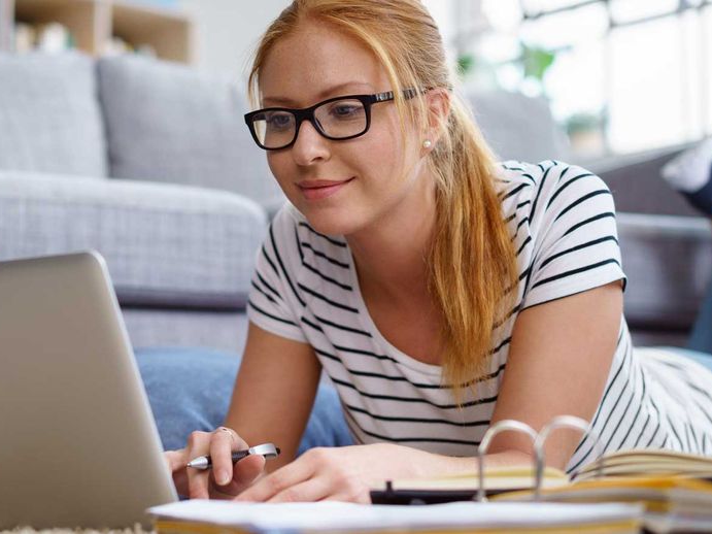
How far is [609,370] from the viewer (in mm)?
1144

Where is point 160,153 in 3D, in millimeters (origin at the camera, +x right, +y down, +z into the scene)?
(-468, -272, 2669)

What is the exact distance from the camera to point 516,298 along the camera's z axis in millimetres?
1176

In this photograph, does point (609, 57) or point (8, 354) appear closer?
point (8, 354)

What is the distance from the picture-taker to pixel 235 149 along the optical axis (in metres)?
2.75

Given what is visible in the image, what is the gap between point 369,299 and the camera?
1.29m

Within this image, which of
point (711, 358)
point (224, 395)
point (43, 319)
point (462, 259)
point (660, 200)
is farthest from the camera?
point (660, 200)

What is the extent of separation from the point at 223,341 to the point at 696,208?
40.1 inches

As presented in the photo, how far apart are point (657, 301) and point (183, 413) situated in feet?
3.90

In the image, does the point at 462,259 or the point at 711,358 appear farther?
the point at 711,358

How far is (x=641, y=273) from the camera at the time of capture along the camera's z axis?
2268 millimetres

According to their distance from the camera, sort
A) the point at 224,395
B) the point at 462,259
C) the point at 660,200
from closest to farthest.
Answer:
the point at 462,259, the point at 224,395, the point at 660,200

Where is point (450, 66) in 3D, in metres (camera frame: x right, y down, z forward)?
(0.10, -0.22, 1.24)

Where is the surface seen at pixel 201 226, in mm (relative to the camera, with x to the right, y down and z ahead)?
(-278, -73, 2013)

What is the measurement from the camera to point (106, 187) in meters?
1.96

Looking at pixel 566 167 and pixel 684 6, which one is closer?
pixel 566 167

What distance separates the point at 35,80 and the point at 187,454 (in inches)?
71.4

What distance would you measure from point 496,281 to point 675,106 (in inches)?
129

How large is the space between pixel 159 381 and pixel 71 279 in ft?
2.43

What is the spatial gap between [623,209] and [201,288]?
1178 mm

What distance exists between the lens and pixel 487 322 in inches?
45.7

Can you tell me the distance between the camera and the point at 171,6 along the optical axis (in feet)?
15.2

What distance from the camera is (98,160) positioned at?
8.61 feet
